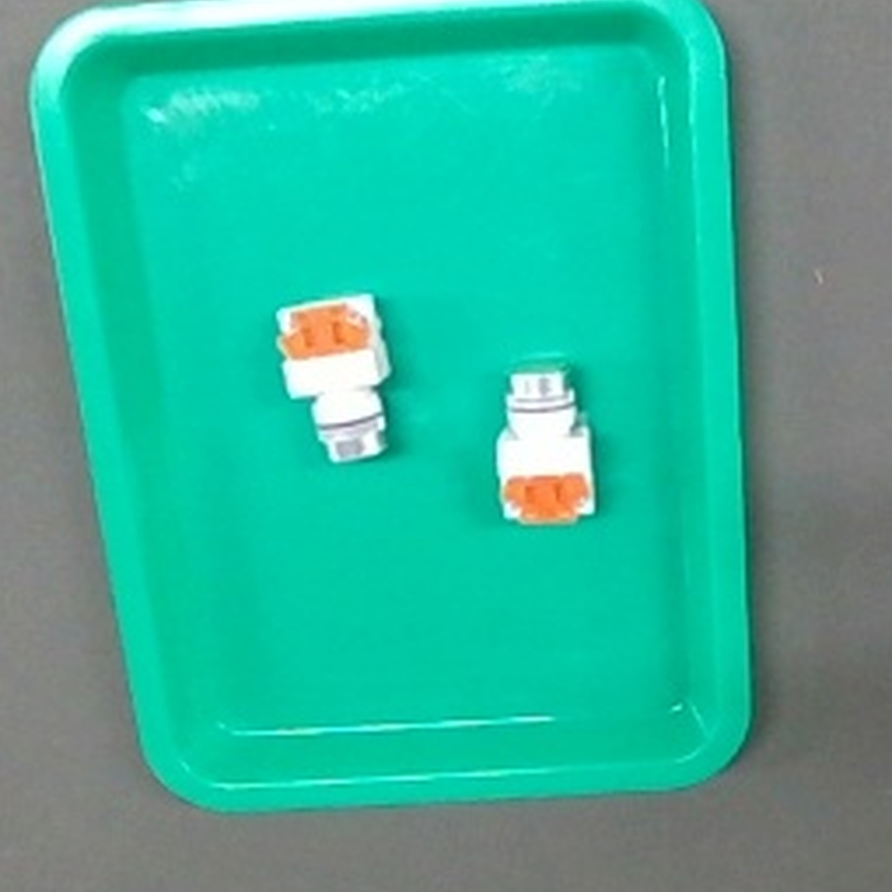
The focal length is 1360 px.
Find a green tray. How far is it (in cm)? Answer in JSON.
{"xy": [491, 155], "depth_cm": 54.3}
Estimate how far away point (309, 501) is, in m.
0.585
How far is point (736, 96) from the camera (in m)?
0.536
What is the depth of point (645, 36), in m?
0.518
